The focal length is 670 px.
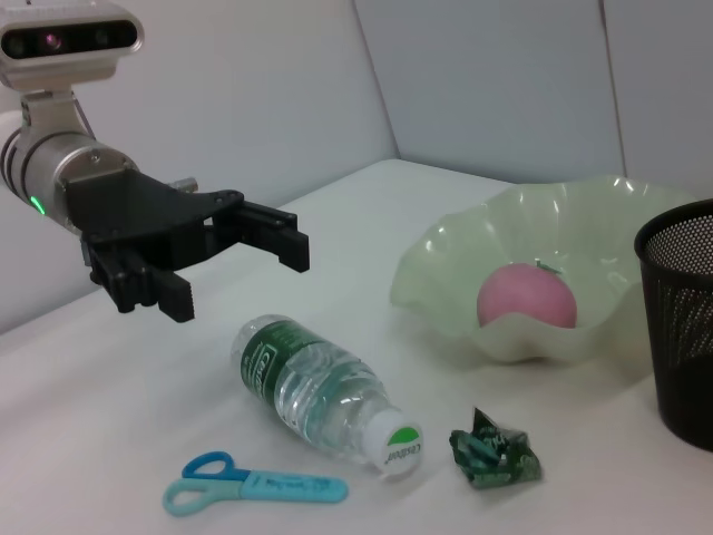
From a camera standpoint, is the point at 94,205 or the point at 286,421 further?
the point at 286,421

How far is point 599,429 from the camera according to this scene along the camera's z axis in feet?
1.235

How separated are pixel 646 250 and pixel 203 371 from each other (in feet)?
1.215

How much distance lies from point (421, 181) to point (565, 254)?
325 mm

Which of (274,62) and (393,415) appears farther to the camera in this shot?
(274,62)

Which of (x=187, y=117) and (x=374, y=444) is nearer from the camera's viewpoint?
(x=374, y=444)

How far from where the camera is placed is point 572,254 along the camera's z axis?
53.9 cm

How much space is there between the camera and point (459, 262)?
53.9 cm

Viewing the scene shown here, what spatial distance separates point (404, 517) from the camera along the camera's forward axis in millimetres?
361

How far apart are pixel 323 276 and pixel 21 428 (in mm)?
294

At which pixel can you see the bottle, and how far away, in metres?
(318, 390), 0.401 metres

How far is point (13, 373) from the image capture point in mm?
678

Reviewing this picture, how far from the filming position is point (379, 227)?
74.2 cm

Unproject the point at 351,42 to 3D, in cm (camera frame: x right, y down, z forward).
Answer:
(-1.7, -30.1, 90.3)

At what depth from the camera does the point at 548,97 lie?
65.3 cm

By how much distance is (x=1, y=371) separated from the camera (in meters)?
0.691

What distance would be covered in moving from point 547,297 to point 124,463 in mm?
315

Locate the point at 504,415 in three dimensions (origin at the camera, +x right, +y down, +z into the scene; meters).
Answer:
(0.085, 0.088, 0.410)
